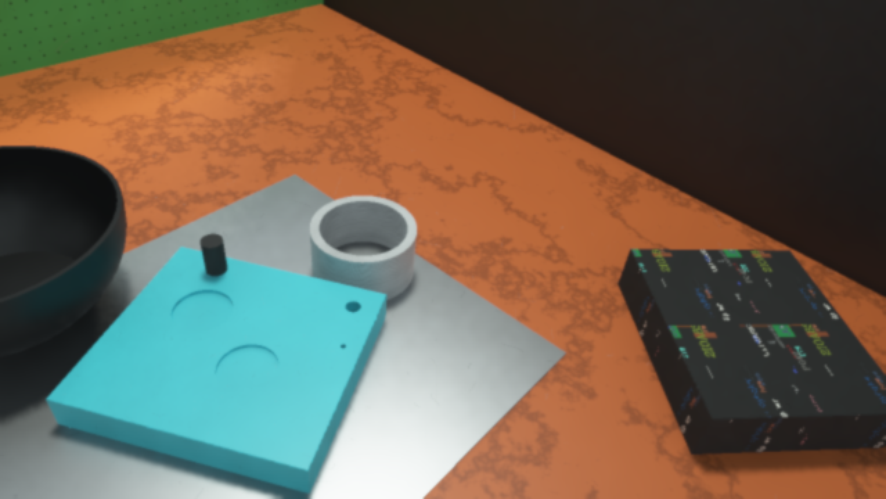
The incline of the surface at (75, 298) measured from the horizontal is 76 degrees.
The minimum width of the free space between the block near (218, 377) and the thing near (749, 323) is 21.7 cm.
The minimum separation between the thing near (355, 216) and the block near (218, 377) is 0.7 cm.
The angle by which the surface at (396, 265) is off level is 90 degrees.
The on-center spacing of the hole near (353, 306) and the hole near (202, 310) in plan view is 11.4 cm.
